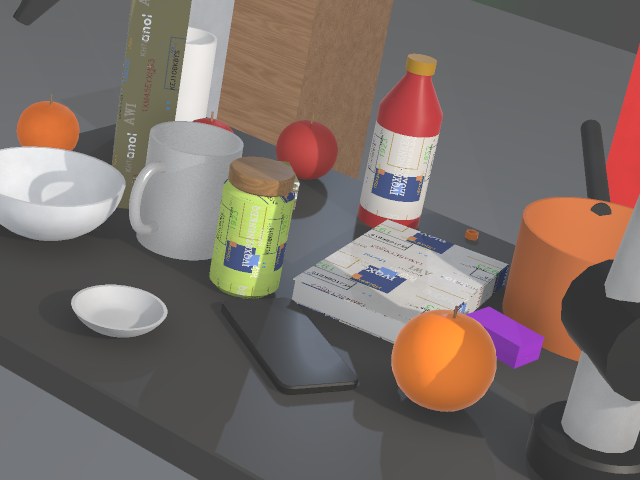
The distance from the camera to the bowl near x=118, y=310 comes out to 114 cm.
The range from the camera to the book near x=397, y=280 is 125 cm.
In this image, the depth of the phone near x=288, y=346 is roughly 113 cm.
